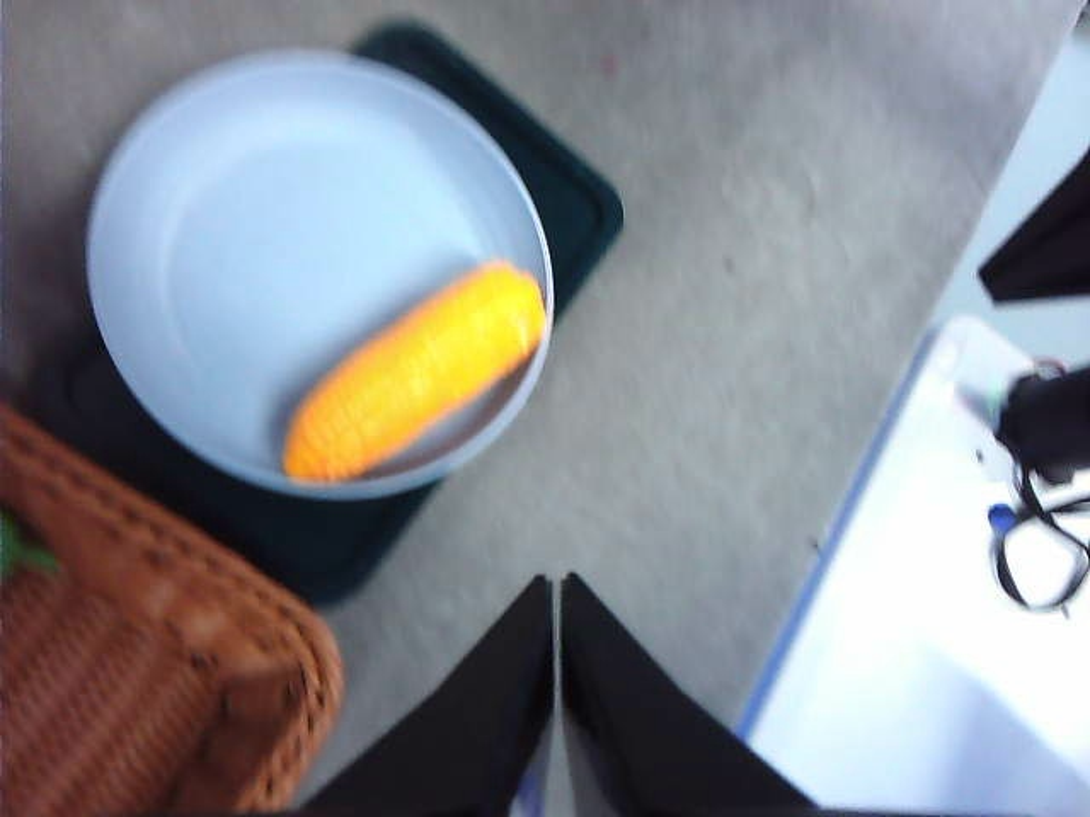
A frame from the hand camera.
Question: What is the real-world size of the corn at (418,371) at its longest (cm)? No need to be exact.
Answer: 14

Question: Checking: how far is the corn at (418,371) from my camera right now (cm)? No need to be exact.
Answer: 34

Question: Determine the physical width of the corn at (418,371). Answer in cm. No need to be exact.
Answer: 5

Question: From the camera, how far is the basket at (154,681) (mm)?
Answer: 317

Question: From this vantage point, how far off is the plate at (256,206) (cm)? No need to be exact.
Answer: 38

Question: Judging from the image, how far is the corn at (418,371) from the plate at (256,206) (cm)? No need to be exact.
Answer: 12

